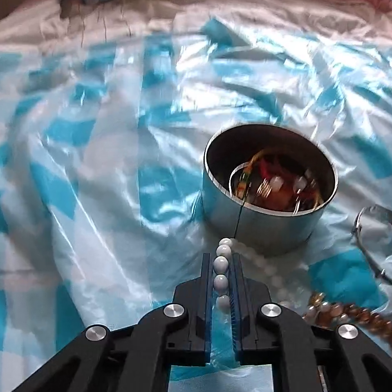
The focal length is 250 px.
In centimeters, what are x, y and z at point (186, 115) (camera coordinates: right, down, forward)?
(-1.1, -8.9, 26.9)

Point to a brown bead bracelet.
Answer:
(360, 319)

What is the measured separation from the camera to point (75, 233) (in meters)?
0.159

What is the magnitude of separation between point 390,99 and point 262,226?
1.005 feet

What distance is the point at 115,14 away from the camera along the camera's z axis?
0.567 m

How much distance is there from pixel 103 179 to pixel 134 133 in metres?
0.064

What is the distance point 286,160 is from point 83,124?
0.230 metres

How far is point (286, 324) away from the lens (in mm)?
67

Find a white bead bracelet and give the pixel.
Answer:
(220,265)

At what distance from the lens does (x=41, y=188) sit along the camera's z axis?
0.173 meters

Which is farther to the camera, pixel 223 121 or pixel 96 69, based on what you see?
pixel 96 69

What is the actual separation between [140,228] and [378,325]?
190 millimetres

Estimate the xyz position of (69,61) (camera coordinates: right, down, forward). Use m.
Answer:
(-0.245, -0.254, 0.388)

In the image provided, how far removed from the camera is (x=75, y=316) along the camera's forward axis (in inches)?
5.65

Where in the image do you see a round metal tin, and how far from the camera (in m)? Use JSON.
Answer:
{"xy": [269, 213], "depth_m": 0.143}

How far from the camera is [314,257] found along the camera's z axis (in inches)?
6.78

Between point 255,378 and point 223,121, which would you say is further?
point 223,121

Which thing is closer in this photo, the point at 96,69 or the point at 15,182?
the point at 15,182

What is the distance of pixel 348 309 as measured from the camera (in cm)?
14.0

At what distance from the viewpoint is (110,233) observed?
180 millimetres
